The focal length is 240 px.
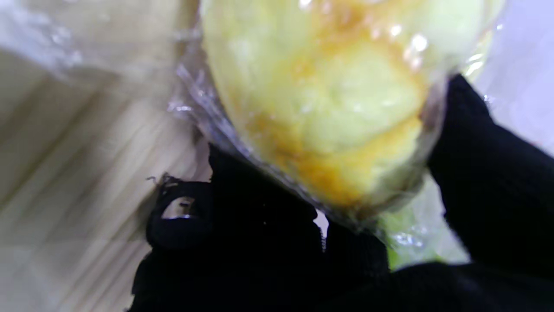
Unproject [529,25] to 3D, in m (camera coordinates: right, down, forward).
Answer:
(0.278, -0.143, 0.252)

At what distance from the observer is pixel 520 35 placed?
25.4 cm

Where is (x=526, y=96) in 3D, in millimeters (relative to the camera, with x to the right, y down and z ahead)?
(278, -65, 258)

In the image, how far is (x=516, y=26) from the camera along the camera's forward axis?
253 mm

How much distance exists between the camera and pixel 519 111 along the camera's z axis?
0.258 meters

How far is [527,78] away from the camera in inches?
10.13

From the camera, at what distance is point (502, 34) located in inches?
10.07

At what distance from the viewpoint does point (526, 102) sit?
0.258 metres

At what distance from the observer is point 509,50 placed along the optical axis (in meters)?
0.258

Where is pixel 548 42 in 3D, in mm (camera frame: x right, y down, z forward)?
(300, -124, 252)

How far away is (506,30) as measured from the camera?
0.255 m

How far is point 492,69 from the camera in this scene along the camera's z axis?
0.263m
